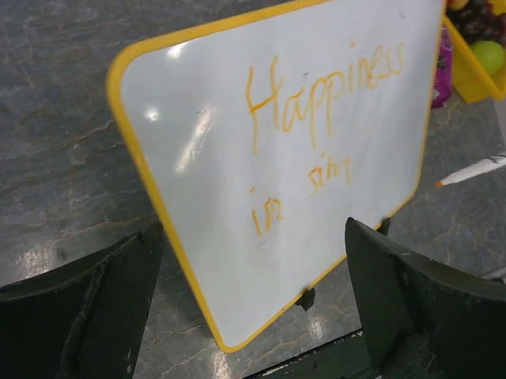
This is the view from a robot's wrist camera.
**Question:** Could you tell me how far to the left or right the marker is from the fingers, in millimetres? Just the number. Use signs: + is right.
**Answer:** 178

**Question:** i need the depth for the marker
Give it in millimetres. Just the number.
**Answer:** 239

